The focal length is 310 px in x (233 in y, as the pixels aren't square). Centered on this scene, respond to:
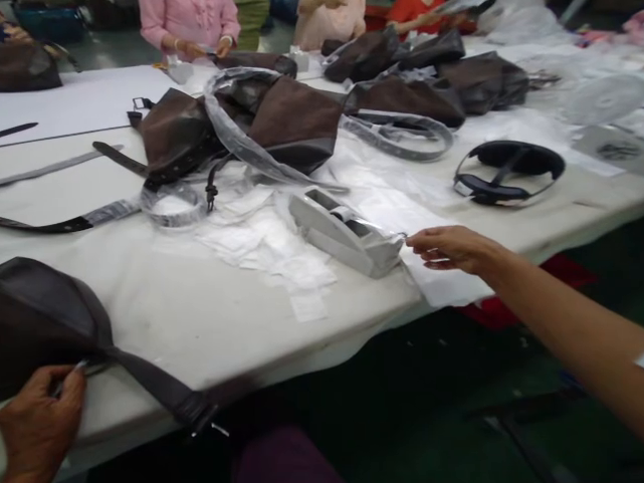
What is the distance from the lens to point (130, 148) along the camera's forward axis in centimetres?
75.6

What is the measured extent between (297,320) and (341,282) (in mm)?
114

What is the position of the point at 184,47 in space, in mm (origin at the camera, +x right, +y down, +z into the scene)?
(-595, -1133, 1173)

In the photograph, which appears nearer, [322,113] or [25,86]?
[322,113]

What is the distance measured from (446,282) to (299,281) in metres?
0.236

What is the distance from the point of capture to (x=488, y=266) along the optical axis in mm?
407

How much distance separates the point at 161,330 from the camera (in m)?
0.433

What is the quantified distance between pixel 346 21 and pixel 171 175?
1804 millimetres

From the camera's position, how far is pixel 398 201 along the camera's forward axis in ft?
2.323

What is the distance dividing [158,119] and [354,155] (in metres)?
0.503

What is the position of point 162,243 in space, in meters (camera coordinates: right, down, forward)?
(-0.294, 0.007, 0.541)

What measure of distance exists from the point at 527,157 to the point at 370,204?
0.404m

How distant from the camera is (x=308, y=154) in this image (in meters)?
0.638

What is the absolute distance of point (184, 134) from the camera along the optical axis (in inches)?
22.66

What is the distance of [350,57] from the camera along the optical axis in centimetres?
120.4

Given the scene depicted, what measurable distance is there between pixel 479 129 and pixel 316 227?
0.819 metres

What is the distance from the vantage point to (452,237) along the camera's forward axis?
1.460 feet

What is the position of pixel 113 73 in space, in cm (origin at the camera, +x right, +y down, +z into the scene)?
(-93.6, -101.0, 116.7)

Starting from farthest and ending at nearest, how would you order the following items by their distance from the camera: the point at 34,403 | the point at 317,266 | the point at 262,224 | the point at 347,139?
the point at 347,139 → the point at 262,224 → the point at 317,266 → the point at 34,403

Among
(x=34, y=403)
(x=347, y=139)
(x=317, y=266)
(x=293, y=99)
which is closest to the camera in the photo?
(x=34, y=403)

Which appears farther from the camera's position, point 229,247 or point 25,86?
point 25,86

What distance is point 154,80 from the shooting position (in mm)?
1156

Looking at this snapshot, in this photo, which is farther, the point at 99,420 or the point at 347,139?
the point at 347,139
